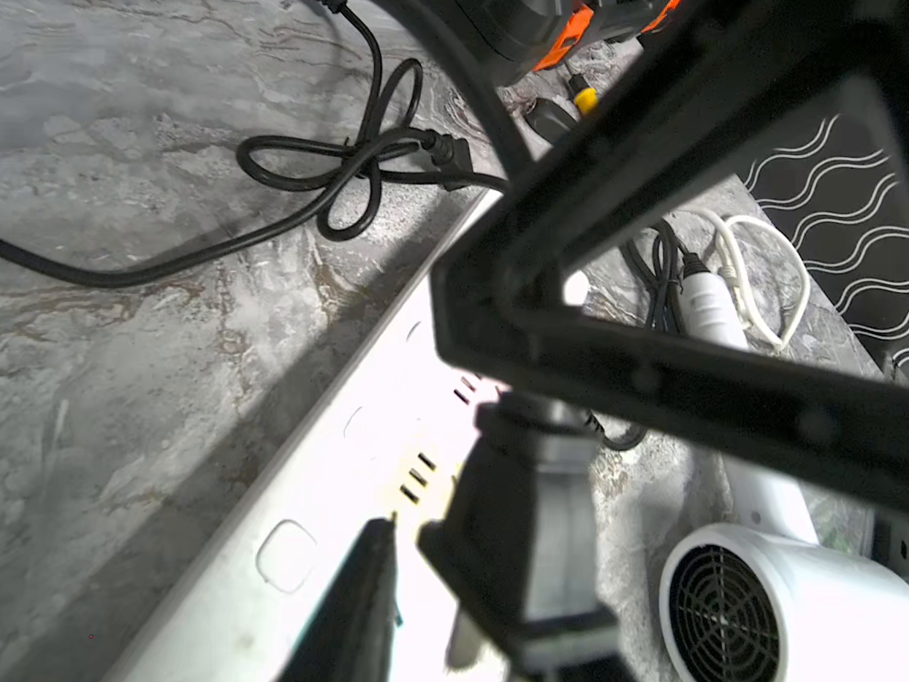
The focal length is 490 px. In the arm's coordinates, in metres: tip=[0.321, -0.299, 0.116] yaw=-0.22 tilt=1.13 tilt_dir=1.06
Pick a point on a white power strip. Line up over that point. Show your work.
White power strip: pixel (373, 457)
Spot straight below the gripper: (457, 545)
Offset right in the image ~ 0.009 m (measured in the arm's xy plane; from this camera angle, the point appears left of the landing spot)
Offset up in the image ~ 0.032 m
Image right, in the arm's axes = (cos(yaw), sin(yaw)) = (cos(-0.22), sin(-0.22)) = (0.976, -0.218)
Image up, in the arm's axes = (-sin(yaw), cos(yaw)) = (0.218, 0.976)
Move = offset right * image right + offset up * image up = 0.009 * (0.976, -0.218) + 0.032 * (0.218, 0.976) = (0.016, 0.029) m
Goal = tip + move = (0.321, -0.299) + (0.016, 0.029) = (0.337, -0.270) m
Length of the move = sqrt(0.016**2 + 0.029**2) = 0.033 m
Lined up before moving (within 0.02 m)? 0.033 >= 0.02, so no
